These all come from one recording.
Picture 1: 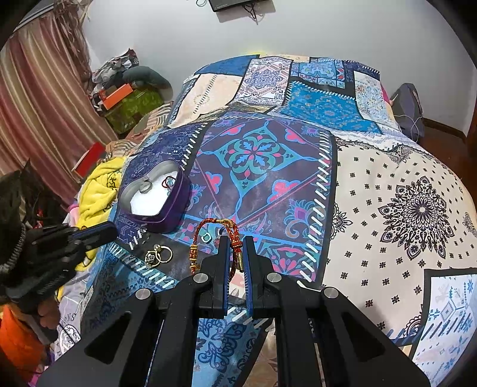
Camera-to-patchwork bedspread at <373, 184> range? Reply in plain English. I'd say 16.6 centimetres.
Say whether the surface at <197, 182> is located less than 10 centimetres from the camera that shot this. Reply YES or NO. NO.
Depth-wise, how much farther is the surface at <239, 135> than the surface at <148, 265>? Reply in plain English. Just about 7.5 centimetres.
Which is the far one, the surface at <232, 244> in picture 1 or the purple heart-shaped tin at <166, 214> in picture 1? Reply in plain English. Farther: the purple heart-shaped tin at <166, 214> in picture 1
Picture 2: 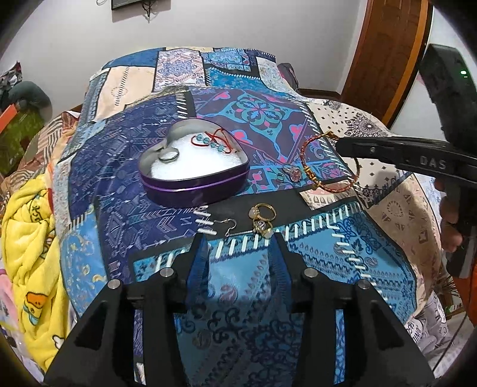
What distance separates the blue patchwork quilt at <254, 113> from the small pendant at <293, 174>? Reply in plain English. Roughly 10.8 centimetres.
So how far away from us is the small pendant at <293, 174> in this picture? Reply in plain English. Depth: 20.9 centimetres.
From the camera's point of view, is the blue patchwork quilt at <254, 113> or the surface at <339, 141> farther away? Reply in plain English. It would be the blue patchwork quilt at <254, 113>.
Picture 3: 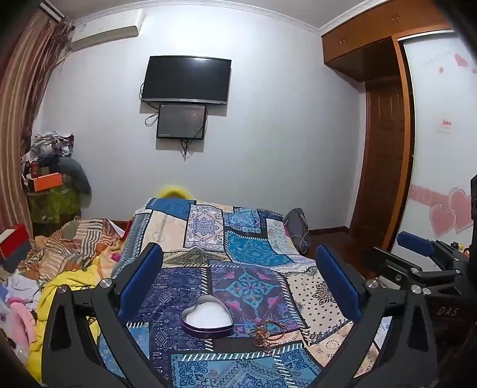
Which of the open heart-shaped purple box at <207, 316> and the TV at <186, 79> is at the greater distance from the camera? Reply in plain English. Farther: the TV
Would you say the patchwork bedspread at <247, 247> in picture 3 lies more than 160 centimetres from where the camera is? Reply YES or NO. NO.
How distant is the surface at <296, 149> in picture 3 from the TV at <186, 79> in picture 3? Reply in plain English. Estimated: 121.5 centimetres.
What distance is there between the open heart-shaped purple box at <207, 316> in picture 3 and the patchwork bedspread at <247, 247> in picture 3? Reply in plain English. Approximately 48.6 centimetres.
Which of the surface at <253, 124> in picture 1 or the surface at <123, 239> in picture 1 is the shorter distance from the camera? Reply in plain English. The surface at <123, 239> in picture 1 is closer.
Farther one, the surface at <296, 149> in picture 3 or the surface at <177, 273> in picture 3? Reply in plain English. The surface at <296, 149> in picture 3 is more distant.
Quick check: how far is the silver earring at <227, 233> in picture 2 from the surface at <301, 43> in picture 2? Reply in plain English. approx 184.1 centimetres
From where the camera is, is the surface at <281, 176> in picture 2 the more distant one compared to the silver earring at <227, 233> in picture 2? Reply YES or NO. YES.
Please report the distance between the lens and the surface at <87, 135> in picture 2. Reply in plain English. Its depth is about 22.8 centimetres.
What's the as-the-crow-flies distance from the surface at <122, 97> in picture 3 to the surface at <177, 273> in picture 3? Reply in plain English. They're about 157.0 centimetres apart.
